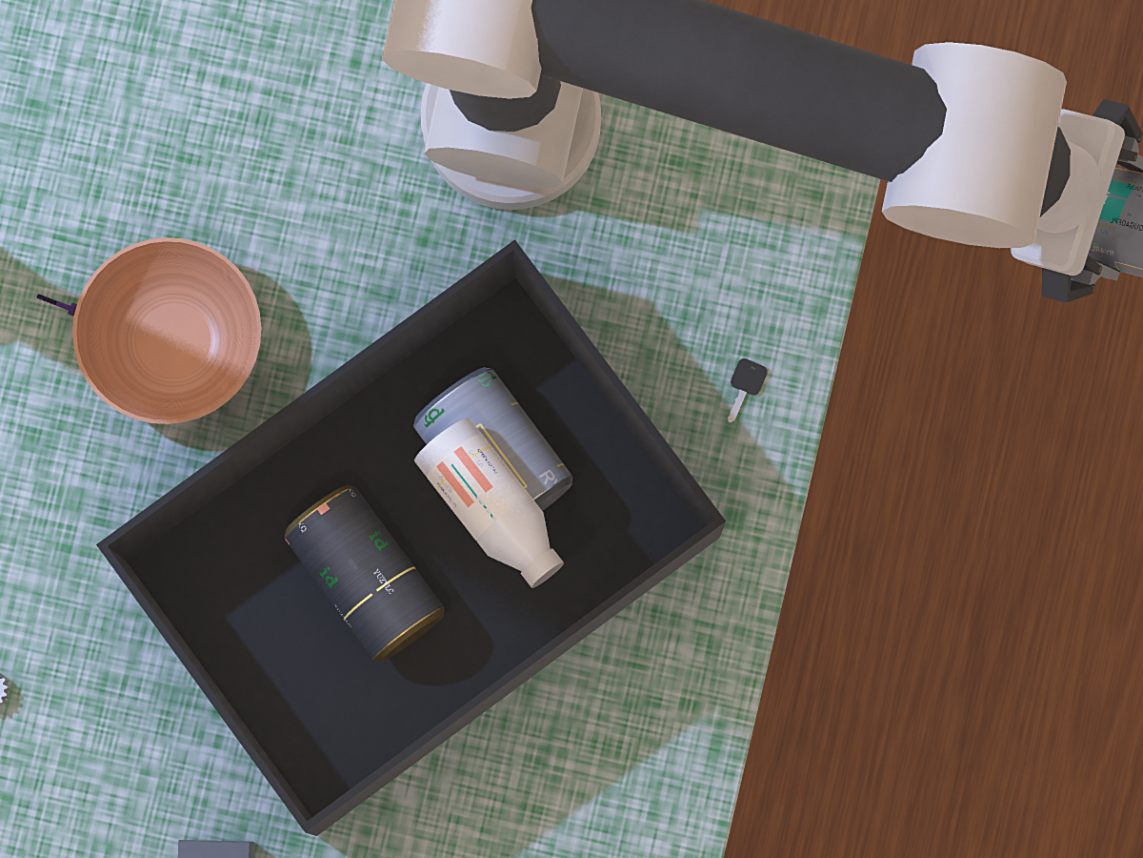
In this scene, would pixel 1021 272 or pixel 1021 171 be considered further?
pixel 1021 272

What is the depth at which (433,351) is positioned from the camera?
280.1cm

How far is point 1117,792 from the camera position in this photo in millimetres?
3694

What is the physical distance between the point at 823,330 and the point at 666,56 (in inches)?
17.36

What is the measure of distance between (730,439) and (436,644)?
274 millimetres

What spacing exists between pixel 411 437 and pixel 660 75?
47.5 cm

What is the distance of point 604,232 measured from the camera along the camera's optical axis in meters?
2.816

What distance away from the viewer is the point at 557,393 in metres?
2.796

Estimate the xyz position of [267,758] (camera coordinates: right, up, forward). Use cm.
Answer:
(-22.7, -24.6, 272.5)

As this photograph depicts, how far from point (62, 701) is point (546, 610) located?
1.225 ft

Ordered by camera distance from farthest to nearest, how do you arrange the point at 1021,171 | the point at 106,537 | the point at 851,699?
the point at 851,699, the point at 106,537, the point at 1021,171

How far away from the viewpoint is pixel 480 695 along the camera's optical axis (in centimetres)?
264.9

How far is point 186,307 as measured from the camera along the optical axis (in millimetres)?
2804

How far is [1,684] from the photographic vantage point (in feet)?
9.028

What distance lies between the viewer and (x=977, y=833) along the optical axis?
145.22 inches

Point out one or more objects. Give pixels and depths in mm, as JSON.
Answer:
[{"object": "bowl", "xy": [167, 331], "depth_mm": 2802}, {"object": "key", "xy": [746, 382], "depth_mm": 2797}]

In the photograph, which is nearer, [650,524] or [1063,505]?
[650,524]

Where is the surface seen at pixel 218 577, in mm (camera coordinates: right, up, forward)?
(-269, -113, 2778)
